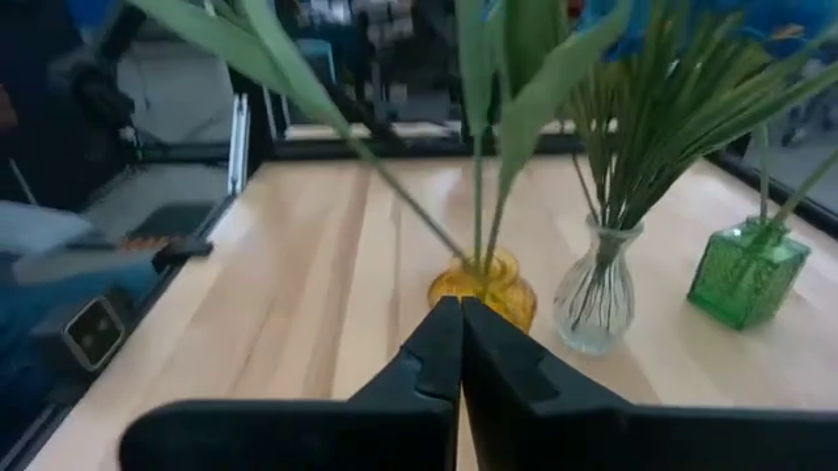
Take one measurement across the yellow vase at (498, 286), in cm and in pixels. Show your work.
Actual span ≈ 6.6 cm
Edge pixels: (442, 272), (534, 296)
Span in the image = √((534 − 442)² + (296 − 272)²) = 95 px
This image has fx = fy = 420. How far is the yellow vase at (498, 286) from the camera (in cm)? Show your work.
Depth = focal length × actual span / span in the image = 420 × 6.6 / 95 = 29.2 cm
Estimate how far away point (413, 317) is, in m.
0.377
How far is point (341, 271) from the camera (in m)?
0.440
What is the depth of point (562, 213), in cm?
53.8
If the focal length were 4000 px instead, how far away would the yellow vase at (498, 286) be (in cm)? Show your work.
Depth = focal length × actual span / span in the image = 4000 × 6.6 / 95 = 277.9 cm
